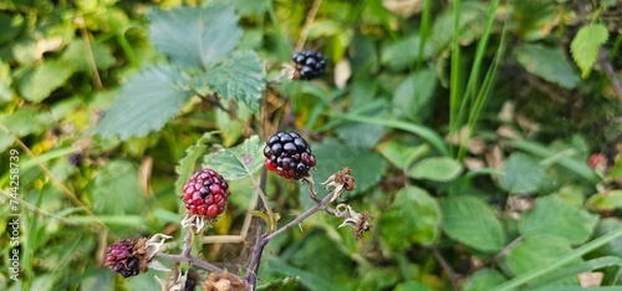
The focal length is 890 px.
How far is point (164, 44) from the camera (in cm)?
36.5
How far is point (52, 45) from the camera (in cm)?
43.4
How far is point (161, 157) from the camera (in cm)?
41.7
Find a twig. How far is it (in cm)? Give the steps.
Pixel: (190, 261)
Endpoints: (156, 253), (223, 270)
Apparent span = √((223 - 156)² + (270 - 253)²) = 69 px
Physical span ≈ 2.2 cm
Depth = focal length × physical span / apparent span = 890 × 2.2 / 69 = 28.4 cm
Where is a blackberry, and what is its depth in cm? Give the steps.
Pixel: (289, 156)
Endpoints: (268, 141), (309, 169)
Apparent span = √((309 - 268)² + (169 - 141)²) = 50 px
Physical span ≈ 1.6 cm
Depth = focal length × physical span / apparent span = 890 × 1.6 / 50 = 28.5 cm
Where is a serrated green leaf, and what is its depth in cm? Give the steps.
Pixel: (144, 103)
Endpoints: (100, 134), (181, 77)
Apparent span = √((181 - 100)² + (134 - 77)²) = 99 px
Physical span ≈ 3.9 cm
Depth = focal length × physical span / apparent span = 890 × 3.9 / 99 = 35.1 cm
